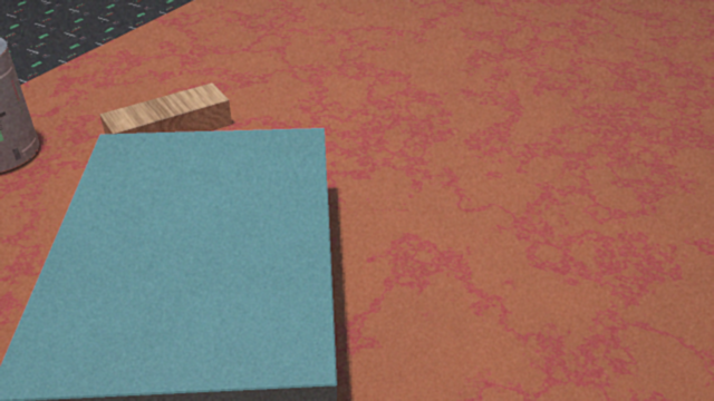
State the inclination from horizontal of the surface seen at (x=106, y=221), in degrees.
0°
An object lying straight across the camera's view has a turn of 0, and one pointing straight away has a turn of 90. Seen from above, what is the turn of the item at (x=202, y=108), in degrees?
33°
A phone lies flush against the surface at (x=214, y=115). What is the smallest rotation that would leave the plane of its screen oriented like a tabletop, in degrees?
90°
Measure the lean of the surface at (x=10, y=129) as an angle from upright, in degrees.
0°
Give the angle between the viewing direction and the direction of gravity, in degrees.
52°
